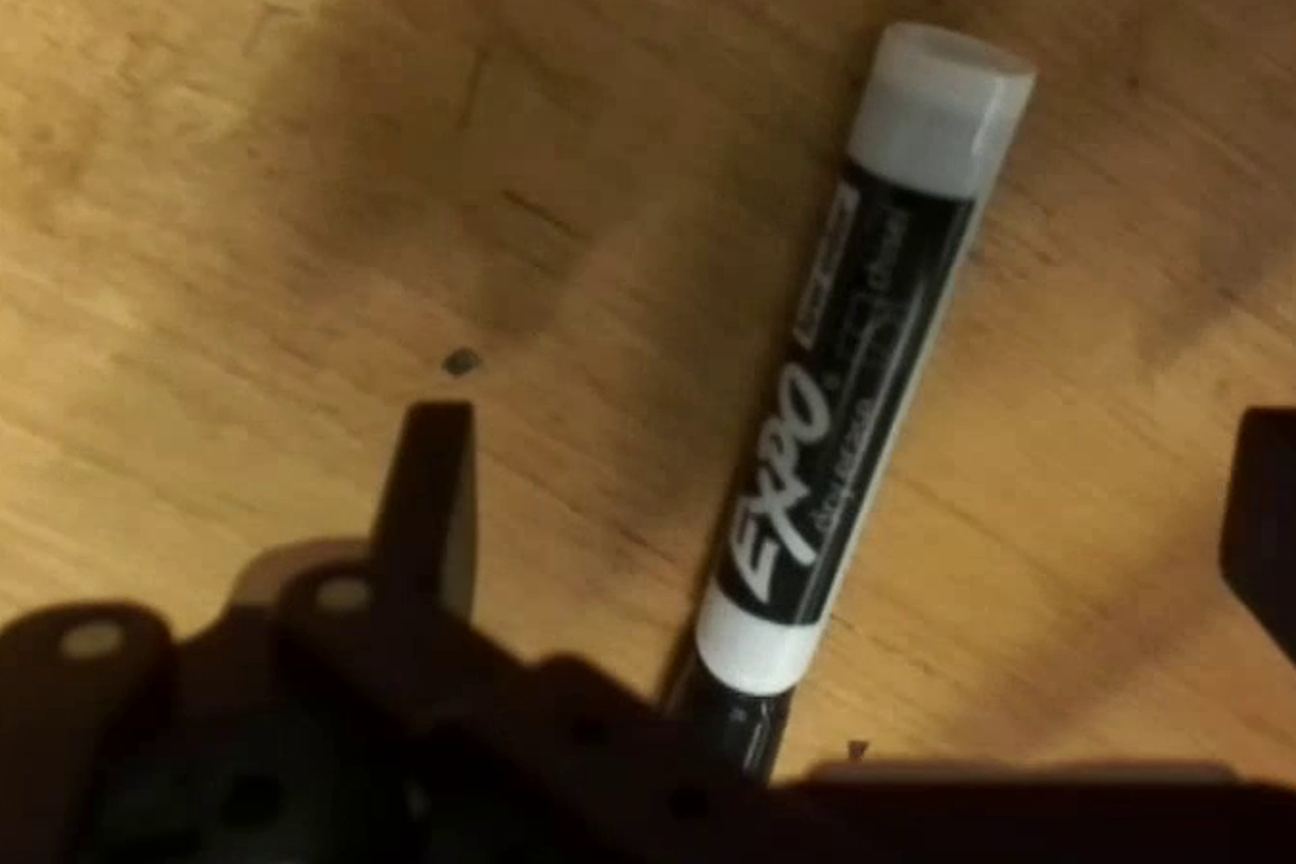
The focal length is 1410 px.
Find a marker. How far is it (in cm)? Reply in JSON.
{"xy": [947, 85], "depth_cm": 15.4}
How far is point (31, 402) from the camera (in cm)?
18.7
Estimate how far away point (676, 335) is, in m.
0.186
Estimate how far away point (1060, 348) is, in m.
0.189
